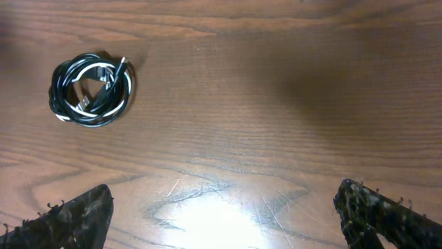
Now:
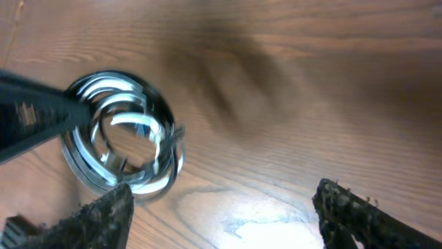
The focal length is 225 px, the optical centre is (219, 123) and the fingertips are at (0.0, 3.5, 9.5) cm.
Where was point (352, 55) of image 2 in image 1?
[243, 34]
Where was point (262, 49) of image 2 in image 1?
[164, 30]
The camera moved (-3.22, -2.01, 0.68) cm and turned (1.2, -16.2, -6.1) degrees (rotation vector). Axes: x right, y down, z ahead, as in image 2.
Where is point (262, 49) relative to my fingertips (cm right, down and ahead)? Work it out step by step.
Match in image 1: (164, 30)
Lens distortion: small
Without the rotation = (164, 30) rotated by (-1.2, 16.2, 6.1) degrees = (238, 36)
Disparity in x = 238 − 262 = -24 px
Pixels from centre = 238 − 219 = 19 px
Depth = (focal length × move right − pixels from centre × move ahead) / disparity = (225 × (-3.22) − 19 × 0.68) / (-24) = (-724.5 − 12.92) / (-24) = -737.42 / (-24) = 30.7 cm
Right of the camera = (x − centre x) × depth / focal length = (262 − 219) × 30.7 / 225 = 5.9 cm
Down from the camera = (y − centre y) × depth / focal length = (49 − 123) × 30.7 / 225 = -10.1 cm
Offset = (right, down, depth) − fingertips = (5.9, -10.1, 30.7) − (0.0, 3.5, 9.5) = (5.9, -13.6, 21.2) cm
Would the fingertips close on that exact spot? no
